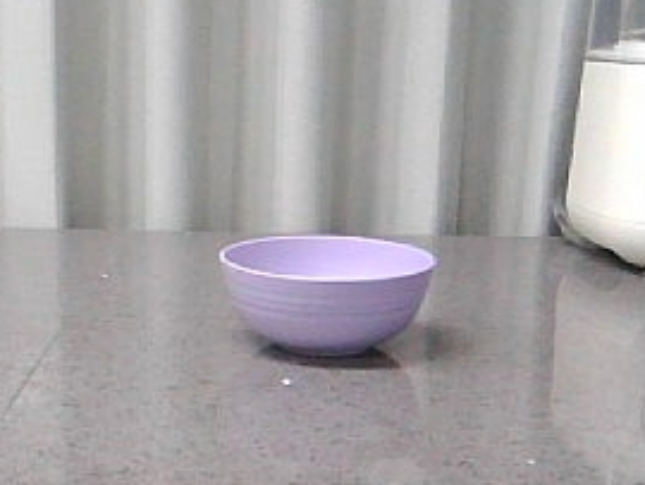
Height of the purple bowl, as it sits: 5.9 centimetres
